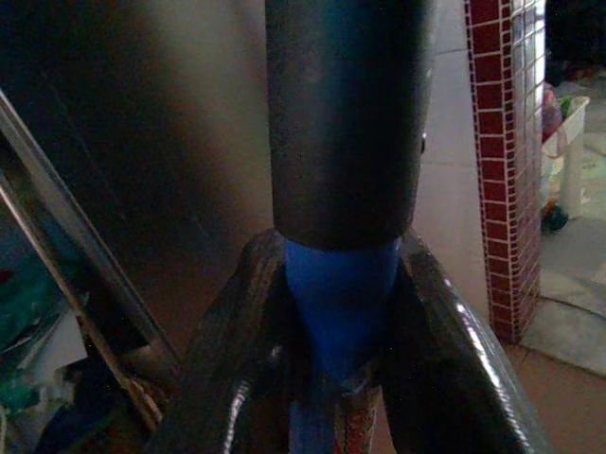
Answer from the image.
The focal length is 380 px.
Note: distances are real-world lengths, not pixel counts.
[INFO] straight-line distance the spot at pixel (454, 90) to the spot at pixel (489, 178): 18.5 cm
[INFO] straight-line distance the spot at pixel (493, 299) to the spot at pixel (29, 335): 97.7 cm
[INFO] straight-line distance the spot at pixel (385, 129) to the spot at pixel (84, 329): 86.8 cm
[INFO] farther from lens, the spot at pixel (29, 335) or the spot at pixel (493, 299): the spot at pixel (493, 299)
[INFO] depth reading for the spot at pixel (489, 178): 75.1 cm
